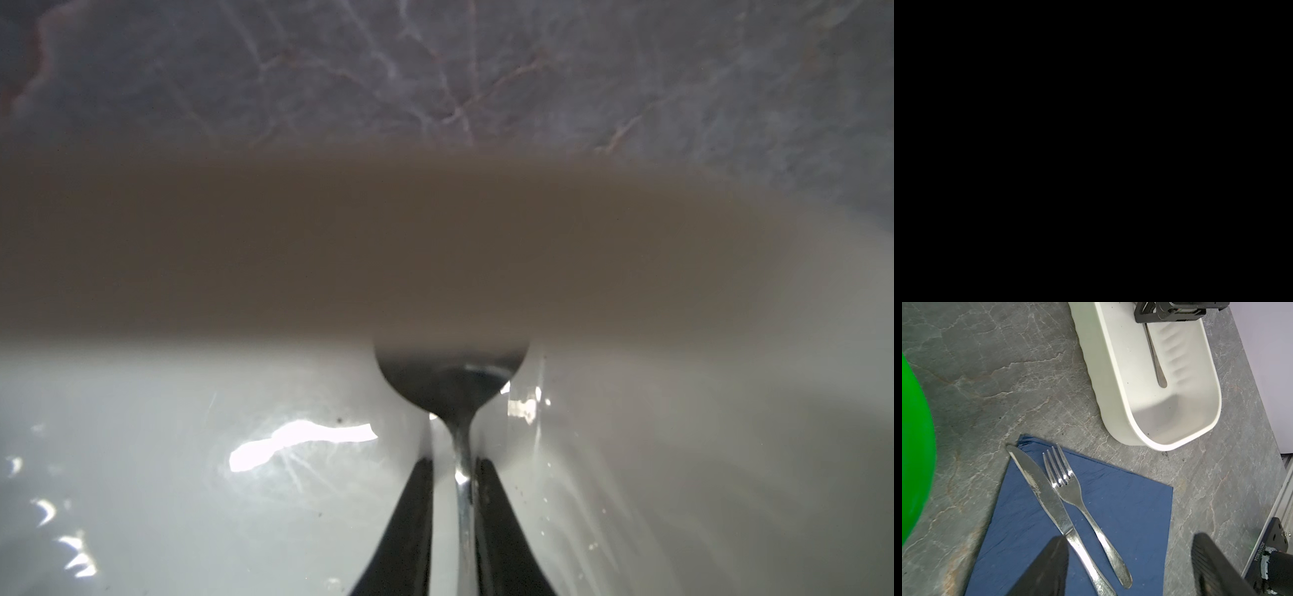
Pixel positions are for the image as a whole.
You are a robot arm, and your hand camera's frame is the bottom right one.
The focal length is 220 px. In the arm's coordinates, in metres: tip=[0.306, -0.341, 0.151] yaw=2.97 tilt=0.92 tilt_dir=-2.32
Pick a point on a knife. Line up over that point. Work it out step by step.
Knife: pixel (1055, 507)
Spot straight below the gripper: (1036, 517)
Offset right in the picture ≈ 0.016 m
Offset up in the picture ≈ 0.007 m
Picture right, in the arm's axes = (cos(yaw), sin(yaw)) = (cos(2.97), sin(2.97)) = (-0.985, 0.171)
Picture up, in the arm's axes = (-sin(yaw), cos(yaw)) = (-0.171, -0.985)
Move = offset right × picture right + offset up × picture up = 0.016 × (-0.985, 0.171) + 0.007 × (-0.171, -0.985) = (-0.017, -0.004) m
Goal = tip + move = (0.306, -0.341) + (-0.017, -0.004) = (0.289, -0.345) m
Length of the move = √((-0.017)² + (-0.004)²) = 0.017 m
Lined up to begin with (within 0.02 m)? 0.017 < 0.02, so yes
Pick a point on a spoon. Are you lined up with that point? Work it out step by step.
Spoon: pixel (1155, 358)
Spot straight below the gripper: (1036, 517)
Offset right in the picture ≈ 0.144 m
Offset up in the picture ≈ 0.192 m
Picture right, in the arm's axes = (cos(yaw), sin(yaw)) = (cos(2.97), sin(2.97)) = (-0.985, 0.171)
Picture up, in the arm's axes = (-sin(yaw), cos(yaw)) = (-0.171, -0.985)
Move = offset right × picture right + offset up × picture up = 0.144 × (-0.985, 0.171) + 0.192 × (-0.171, -0.985) = (-0.175, -0.164) m
Goal = tip + move = (0.306, -0.341) + (-0.175, -0.164) = (0.131, -0.505) m
Length of the move = √((-0.175)² + (-0.164)²) = 0.240 m
Lined up (within 0.02 m)? 0.240 ≥ 0.02, so no
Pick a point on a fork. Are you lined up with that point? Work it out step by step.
Fork: pixel (1076, 498)
Spot straight below the gripper: (1036, 517)
Offset right in the picture ≈ 0.036 m
Offset up in the picture ≈ 0.014 m
Picture right, in the arm's axes = (cos(yaw), sin(yaw)) = (cos(2.97), sin(2.97)) = (-0.985, 0.171)
Picture up, in the arm's axes = (-sin(yaw), cos(yaw)) = (-0.171, -0.985)
Move = offset right × picture right + offset up × picture up = 0.036 × (-0.985, 0.171) + 0.014 × (-0.171, -0.985) = (-0.038, -0.008) m
Goal = tip + move = (0.306, -0.341) + (-0.038, -0.008) = (0.268, -0.349) m
Length of the move = √((-0.038)² + (-0.008)²) = 0.039 m
Lined up (within 0.02 m)? 0.039 ≥ 0.02, so no
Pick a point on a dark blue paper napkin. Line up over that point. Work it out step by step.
Dark blue paper napkin: pixel (1124, 500)
Spot straight below the gripper: (1036, 517)
Offset right in the picture ≈ 0.095 m
Offset up in the picture ≈ 0.010 m
Picture right, in the arm's axes = (cos(yaw), sin(yaw)) = (cos(2.97), sin(2.97)) = (-0.985, 0.171)
Picture up, in the arm's axes = (-sin(yaw), cos(yaw)) = (-0.171, -0.985)
Move = offset right × picture right + offset up × picture up = 0.095 × (-0.985, 0.171) + 0.010 × (-0.171, -0.985) = (-0.095, 0.006) m
Goal = tip + move = (0.306, -0.341) + (-0.095, 0.006) = (0.211, -0.335) m
Length of the move = √((-0.095)² + 0.006²) = 0.095 m
Lined up to begin with (within 0.02 m)? 0.095 ≥ 0.02, so no
